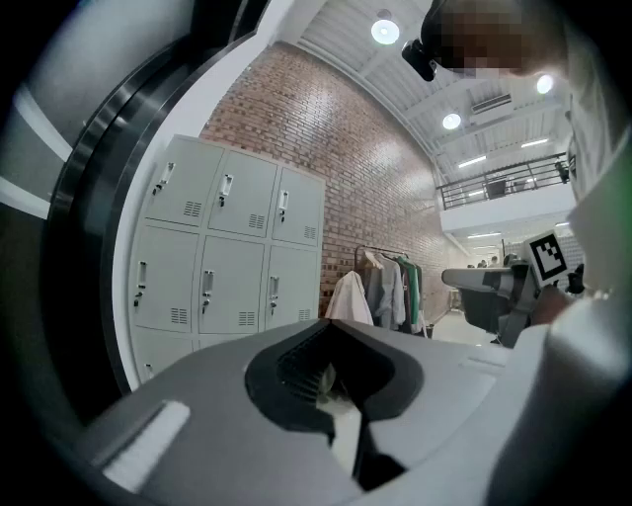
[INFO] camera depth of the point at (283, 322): 653mm
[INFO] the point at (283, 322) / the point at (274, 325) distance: 49mm
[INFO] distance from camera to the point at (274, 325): 627mm
